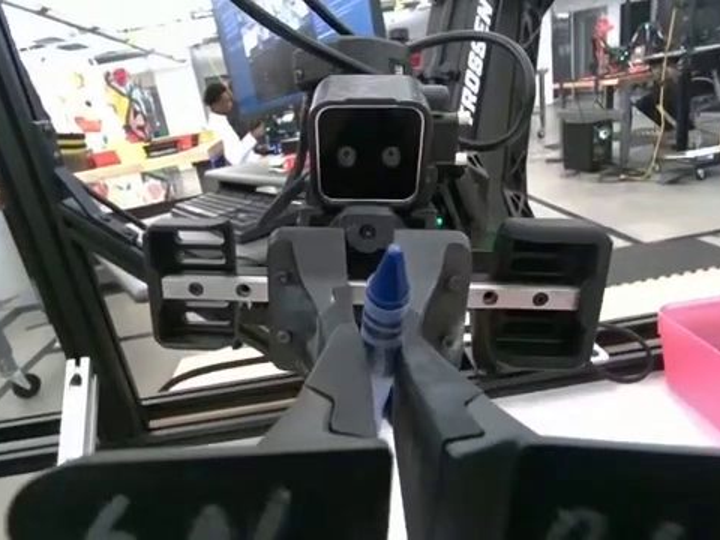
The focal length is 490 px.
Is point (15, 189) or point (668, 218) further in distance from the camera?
point (668, 218)

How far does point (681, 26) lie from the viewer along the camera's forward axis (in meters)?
3.812

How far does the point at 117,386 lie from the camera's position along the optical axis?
1.347ft

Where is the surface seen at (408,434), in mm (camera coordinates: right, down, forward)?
(8, 28, 82)

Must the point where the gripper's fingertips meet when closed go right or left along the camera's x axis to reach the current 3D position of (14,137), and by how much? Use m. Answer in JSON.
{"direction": "left", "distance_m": 0.255}

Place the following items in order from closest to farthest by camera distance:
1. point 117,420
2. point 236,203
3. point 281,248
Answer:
point 281,248, point 117,420, point 236,203

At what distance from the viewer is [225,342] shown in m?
0.236

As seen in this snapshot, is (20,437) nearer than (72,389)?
No

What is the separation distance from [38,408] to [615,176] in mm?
4551

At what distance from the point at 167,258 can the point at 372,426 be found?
0.175m

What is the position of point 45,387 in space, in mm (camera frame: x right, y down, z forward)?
(-1514, 567, 2238)

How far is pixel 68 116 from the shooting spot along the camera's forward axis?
337.6 cm

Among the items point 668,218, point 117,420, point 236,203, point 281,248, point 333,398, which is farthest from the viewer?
point 668,218

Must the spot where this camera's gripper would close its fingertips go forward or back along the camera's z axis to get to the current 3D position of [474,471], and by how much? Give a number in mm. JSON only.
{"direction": "back", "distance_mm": 52}

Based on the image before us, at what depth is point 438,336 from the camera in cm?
18.5

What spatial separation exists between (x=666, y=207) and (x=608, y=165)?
3.905 ft

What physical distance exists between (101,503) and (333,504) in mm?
17

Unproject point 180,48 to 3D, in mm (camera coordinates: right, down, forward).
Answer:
(-1447, -1783, 3822)

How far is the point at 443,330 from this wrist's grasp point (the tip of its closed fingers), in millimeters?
81

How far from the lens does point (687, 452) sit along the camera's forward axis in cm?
3.8

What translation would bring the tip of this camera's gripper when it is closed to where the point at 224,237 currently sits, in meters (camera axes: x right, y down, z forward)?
(-0.067, -0.034, 0.108)

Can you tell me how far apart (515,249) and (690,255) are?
9.576 ft

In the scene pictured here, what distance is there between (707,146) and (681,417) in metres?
4.517

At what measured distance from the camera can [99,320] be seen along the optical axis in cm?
39.4

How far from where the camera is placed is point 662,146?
13.606ft

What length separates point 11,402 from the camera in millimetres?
2131
